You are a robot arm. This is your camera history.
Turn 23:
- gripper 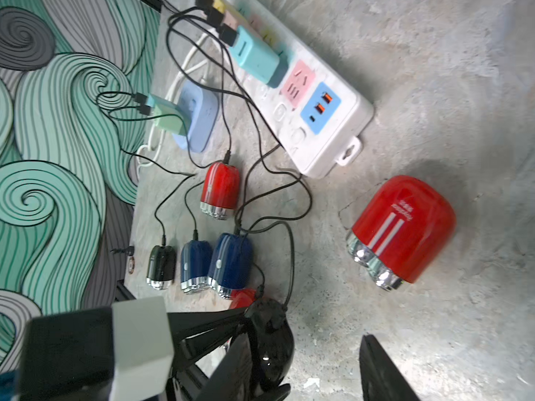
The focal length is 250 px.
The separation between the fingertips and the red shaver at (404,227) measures 10.0cm.
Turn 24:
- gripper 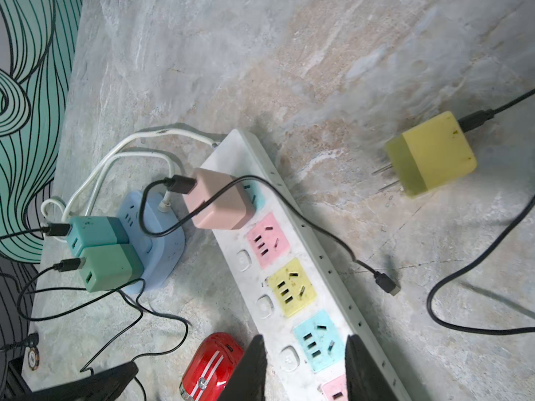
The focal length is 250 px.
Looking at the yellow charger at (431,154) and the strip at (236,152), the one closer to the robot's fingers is the yellow charger.
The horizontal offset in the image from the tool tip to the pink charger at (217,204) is 6.2cm left.
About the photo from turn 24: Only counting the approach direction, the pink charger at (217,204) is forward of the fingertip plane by 9.9cm.
